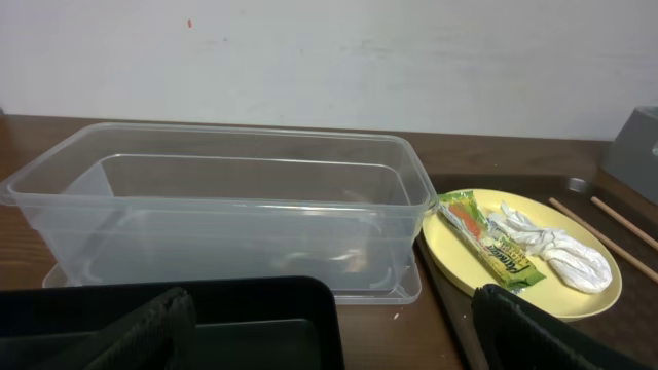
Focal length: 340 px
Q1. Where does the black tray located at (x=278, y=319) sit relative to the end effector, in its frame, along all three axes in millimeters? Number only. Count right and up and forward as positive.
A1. (-43, -143, 123)

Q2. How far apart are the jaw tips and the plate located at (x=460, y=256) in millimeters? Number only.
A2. 279

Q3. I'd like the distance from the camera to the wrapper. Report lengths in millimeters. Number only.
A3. 355

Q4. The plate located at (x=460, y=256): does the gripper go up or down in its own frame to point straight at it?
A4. down

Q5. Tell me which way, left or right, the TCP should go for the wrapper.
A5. right

